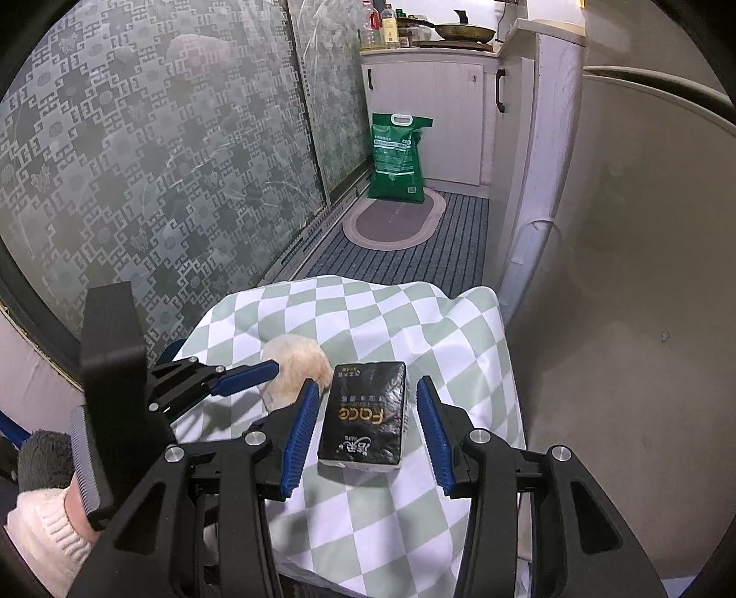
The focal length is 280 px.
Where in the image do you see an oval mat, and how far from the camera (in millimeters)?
(396, 223), 1128 millimeters

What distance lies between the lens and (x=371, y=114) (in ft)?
3.564

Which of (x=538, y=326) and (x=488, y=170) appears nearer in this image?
(x=538, y=326)

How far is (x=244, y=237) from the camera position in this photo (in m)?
0.688

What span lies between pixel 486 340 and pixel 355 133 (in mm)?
1296

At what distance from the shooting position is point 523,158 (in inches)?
12.81

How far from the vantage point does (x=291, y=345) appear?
230 mm

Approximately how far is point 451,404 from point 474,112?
1231mm

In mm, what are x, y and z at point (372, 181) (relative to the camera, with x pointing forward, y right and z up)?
(1231, 27, 604)

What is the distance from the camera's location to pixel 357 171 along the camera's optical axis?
1267mm

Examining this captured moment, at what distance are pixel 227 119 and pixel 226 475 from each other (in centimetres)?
72.8

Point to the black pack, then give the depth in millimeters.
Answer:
(364, 414), 172 millimeters

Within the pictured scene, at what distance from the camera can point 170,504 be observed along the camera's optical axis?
4.5 centimetres

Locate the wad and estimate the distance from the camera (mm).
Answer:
(295, 364), 212 mm

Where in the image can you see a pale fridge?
[621,276]

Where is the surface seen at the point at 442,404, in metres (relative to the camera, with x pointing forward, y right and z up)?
(0.097, 0.028, -0.035)

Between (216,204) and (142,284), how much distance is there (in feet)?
0.848

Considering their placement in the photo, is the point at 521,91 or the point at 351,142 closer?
the point at 521,91

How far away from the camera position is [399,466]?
154mm

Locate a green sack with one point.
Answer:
(398, 161)

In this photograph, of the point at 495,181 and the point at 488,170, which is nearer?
the point at 495,181

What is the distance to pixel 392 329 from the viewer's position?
230 millimetres
